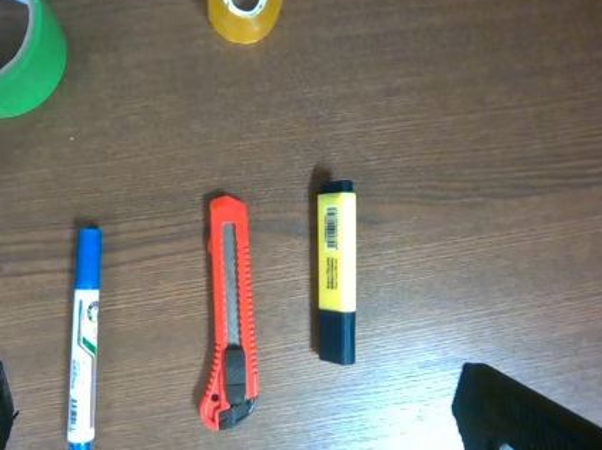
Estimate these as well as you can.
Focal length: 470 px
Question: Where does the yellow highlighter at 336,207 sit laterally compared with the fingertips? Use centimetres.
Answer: It comes to 6.3 cm to the right.

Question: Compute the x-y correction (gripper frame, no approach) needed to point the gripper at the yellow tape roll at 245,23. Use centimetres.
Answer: The gripper should go 0.4 cm to the right and 5.9 cm up.

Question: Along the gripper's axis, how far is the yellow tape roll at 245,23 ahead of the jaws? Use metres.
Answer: Roughly 0.258 m.

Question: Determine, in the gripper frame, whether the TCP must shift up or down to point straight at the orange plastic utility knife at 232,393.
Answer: Go down.

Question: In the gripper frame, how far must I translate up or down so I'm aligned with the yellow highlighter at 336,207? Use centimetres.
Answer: Go 4.8 cm down.

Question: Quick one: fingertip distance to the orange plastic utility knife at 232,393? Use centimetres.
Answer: Something like 21.0 cm.

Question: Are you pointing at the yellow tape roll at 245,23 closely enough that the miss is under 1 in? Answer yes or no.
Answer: No.

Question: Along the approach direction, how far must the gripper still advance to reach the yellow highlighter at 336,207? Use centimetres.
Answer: I'd say 20.0 cm.

